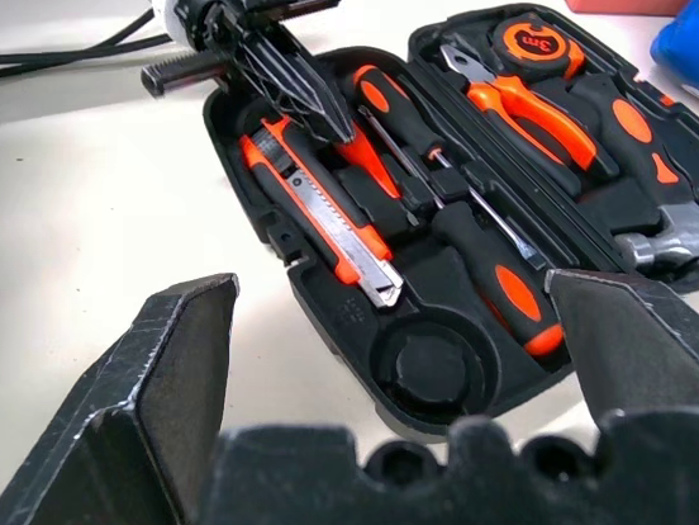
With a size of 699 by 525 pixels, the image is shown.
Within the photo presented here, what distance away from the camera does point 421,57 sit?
0.331m

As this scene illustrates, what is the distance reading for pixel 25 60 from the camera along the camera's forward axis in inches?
13.13

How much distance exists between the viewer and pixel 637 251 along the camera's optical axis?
0.255 metres

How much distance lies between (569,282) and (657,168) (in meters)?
0.235

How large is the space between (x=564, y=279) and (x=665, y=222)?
0.213 metres

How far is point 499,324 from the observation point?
0.229 m

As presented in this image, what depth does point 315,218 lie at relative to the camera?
0.252m

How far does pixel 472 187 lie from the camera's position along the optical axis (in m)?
0.284

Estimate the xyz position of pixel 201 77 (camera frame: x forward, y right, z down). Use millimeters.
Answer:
(256, -74, -92)

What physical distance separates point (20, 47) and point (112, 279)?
21.1cm

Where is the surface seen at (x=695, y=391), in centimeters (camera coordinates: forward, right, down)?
(6.2, 4.4, 1.6)

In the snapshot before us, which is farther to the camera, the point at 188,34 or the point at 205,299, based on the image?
the point at 188,34

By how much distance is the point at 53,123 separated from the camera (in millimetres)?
312

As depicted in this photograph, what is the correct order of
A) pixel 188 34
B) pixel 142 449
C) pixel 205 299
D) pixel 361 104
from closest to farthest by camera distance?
pixel 142 449 < pixel 205 299 < pixel 188 34 < pixel 361 104

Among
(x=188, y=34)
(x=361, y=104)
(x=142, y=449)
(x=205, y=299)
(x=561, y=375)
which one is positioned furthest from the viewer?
(x=361, y=104)

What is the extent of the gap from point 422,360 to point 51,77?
0.302 metres

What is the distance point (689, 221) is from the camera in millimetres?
270

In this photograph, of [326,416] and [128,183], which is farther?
[128,183]

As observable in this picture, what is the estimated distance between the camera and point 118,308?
0.244 meters

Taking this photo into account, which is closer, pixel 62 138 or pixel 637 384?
pixel 637 384

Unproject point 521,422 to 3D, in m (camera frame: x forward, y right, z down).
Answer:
(0.222, 0.077, 0.072)

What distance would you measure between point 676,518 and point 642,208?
266 millimetres

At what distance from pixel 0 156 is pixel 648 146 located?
1.237 feet
